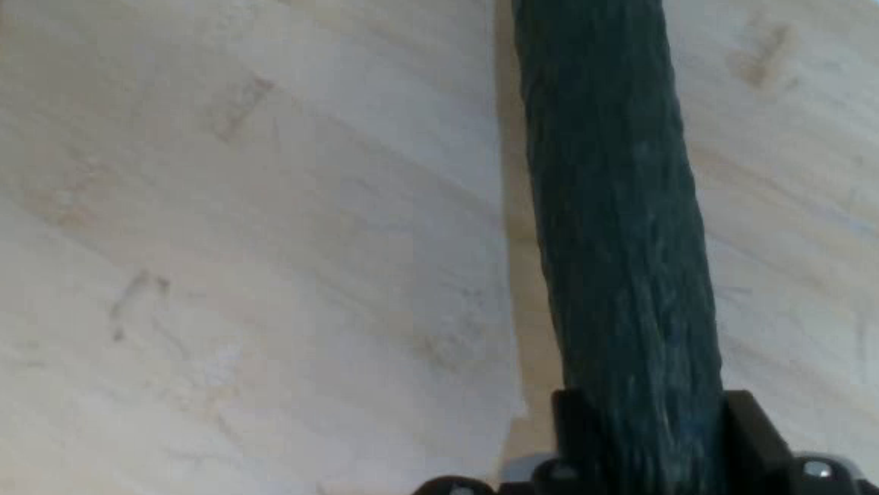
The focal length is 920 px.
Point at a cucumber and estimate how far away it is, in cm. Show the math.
Location: (615, 211)
Endpoints: (543, 265), (704, 241)
Size in the image = √((704 - 543)² + (265 - 241)²) = 163 px
Physical size ≈ 3.2 cm
Depth = focal length · physical size / size in the image = 920 · 3.2 / 163 = 18.1 cm
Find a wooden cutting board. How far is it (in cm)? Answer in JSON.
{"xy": [258, 257], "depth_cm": 27.4}
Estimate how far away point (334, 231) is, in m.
0.275
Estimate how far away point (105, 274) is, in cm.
27.5
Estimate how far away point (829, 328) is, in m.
0.259
